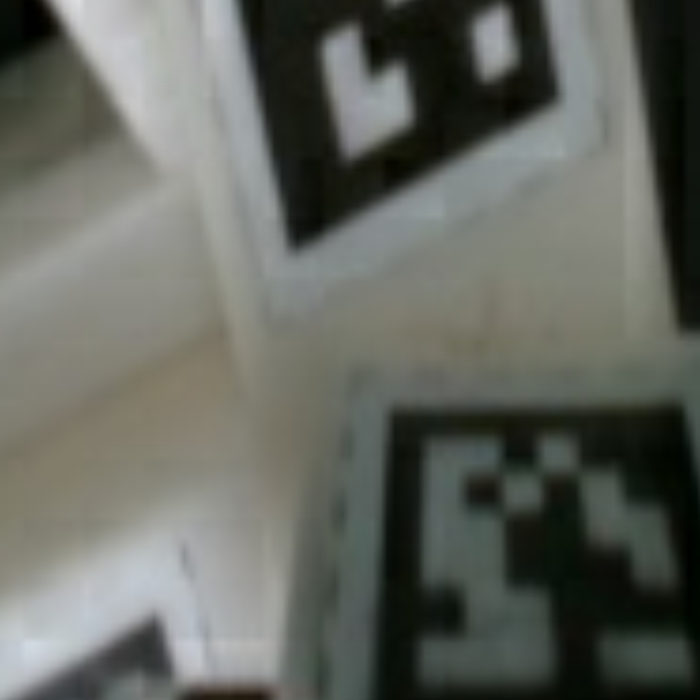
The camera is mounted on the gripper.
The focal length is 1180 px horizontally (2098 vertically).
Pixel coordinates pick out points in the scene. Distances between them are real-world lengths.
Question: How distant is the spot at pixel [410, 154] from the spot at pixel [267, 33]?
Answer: Approx. 11 mm

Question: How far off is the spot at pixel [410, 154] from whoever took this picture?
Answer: Approx. 83 mm

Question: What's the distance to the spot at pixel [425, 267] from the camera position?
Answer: Approx. 85 mm

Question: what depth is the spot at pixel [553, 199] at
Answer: Approx. 83 mm

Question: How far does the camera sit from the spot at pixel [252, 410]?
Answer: Approx. 89 mm

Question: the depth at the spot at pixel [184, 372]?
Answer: Approx. 95 mm

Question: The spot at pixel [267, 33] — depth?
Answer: Approx. 82 mm

